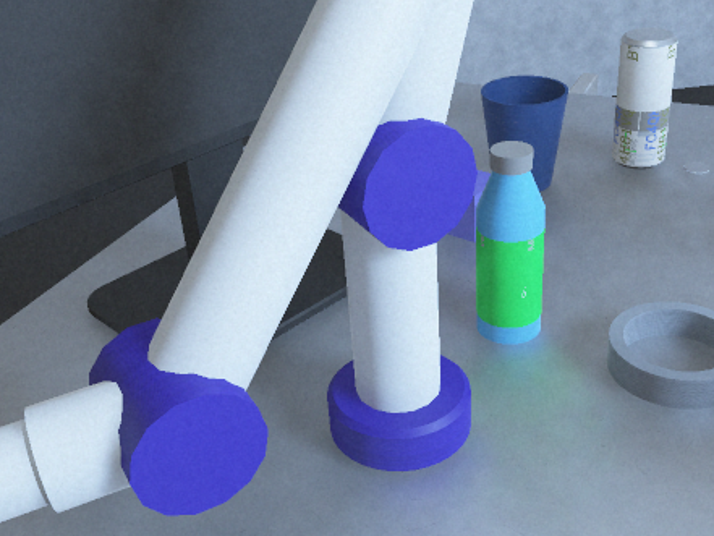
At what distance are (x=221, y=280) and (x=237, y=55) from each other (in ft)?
0.99

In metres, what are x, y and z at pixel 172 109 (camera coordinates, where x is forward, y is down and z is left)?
(0.675, -0.118, 0.137)

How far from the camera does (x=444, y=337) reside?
2.309 feet

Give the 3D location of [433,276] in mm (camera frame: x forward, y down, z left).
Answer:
(543, 5, -45)

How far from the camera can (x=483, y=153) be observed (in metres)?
0.99

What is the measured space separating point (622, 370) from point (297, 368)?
0.23 m

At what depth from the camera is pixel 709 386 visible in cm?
60.4

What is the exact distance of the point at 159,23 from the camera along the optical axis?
0.64 metres

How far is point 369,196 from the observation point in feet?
1.56

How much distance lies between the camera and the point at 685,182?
902 mm

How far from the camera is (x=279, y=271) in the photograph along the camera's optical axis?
455mm

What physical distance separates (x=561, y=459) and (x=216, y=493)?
0.760 feet

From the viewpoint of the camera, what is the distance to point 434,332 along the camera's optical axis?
1.850ft

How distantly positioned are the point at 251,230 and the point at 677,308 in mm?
371

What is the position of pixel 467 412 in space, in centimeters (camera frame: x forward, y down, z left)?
(58.8, 9.3, -7.1)

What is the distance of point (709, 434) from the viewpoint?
23.24 inches
